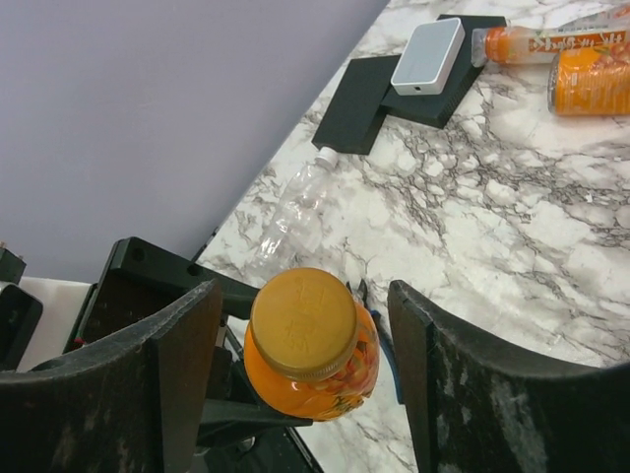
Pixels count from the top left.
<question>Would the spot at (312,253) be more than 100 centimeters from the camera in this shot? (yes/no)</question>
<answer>No</answer>
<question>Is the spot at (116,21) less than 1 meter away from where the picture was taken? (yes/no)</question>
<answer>Yes</answer>
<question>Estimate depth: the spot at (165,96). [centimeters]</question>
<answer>Approximately 59.0 centimeters</answer>
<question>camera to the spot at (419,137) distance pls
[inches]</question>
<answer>Approximately 20.6 inches</answer>
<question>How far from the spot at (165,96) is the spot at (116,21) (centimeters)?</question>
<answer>Approximately 11.3 centimeters</answer>
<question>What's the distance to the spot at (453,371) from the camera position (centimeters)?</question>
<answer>Approximately 7.7 centimeters</answer>
